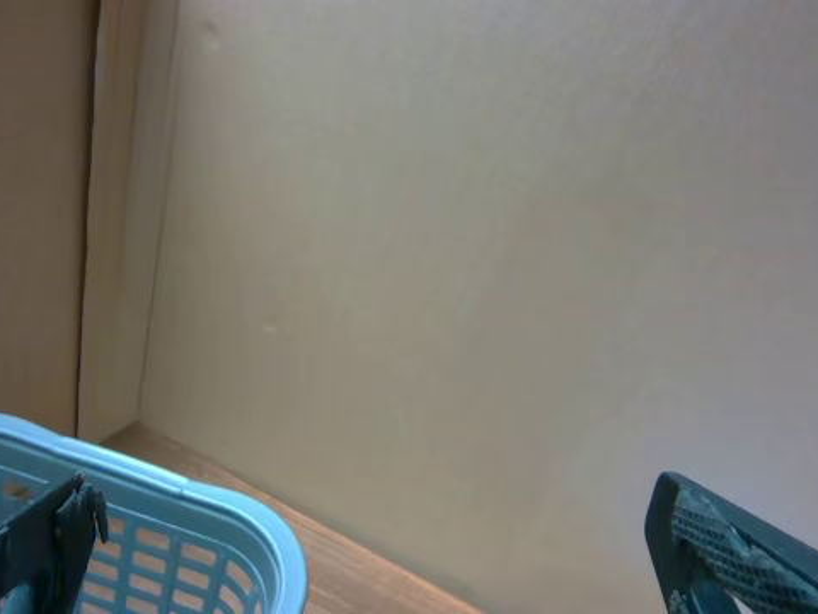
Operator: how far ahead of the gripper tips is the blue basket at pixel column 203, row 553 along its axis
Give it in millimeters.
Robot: 221 mm
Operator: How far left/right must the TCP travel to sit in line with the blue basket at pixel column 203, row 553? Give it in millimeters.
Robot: left by 127 mm
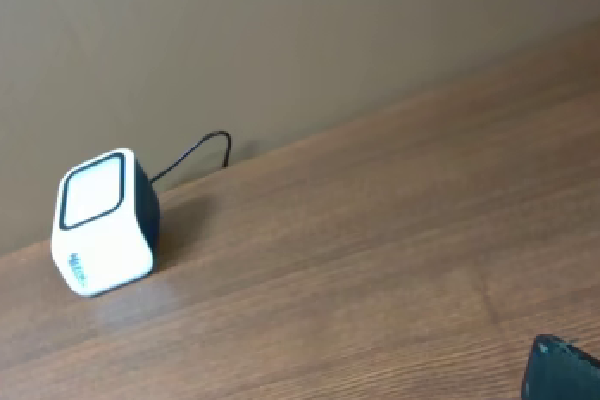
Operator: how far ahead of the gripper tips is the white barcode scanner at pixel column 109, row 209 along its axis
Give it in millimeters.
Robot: 374 mm
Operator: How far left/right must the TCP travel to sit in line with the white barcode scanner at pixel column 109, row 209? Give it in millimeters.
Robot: left by 136 mm
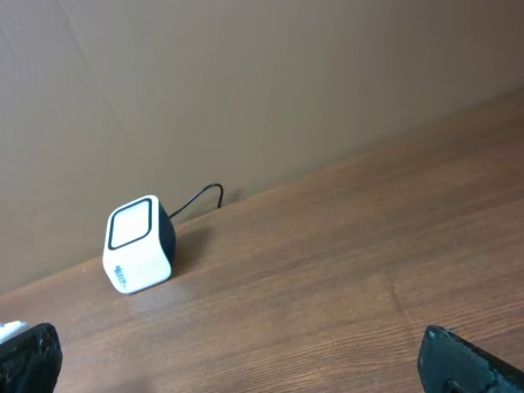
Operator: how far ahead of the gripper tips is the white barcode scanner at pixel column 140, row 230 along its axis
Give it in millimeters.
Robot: 388 mm
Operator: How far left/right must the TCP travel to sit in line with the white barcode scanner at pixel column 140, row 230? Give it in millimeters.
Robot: left by 142 mm
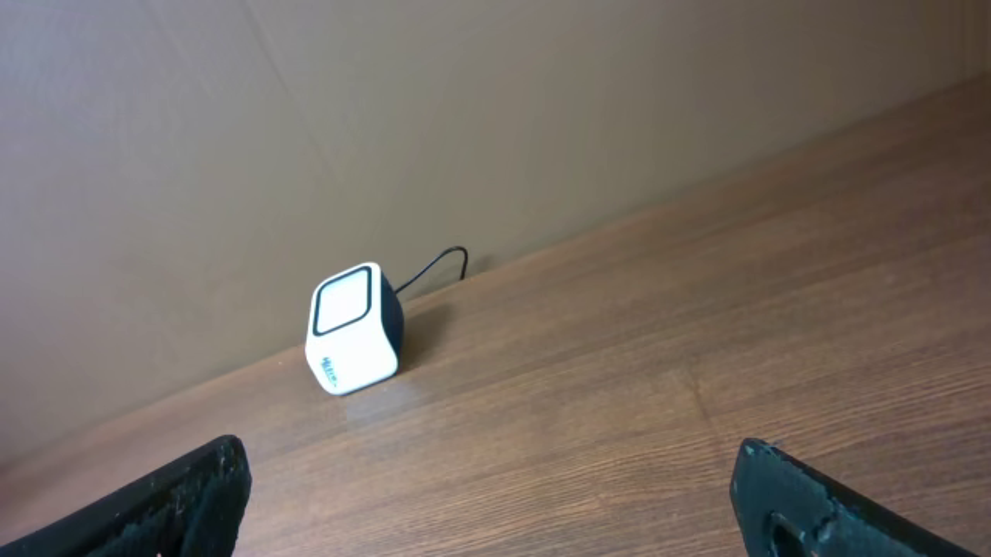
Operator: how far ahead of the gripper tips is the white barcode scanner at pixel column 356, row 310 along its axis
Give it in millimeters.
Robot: 387 mm
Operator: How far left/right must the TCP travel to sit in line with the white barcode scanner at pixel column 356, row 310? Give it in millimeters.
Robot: left by 142 mm
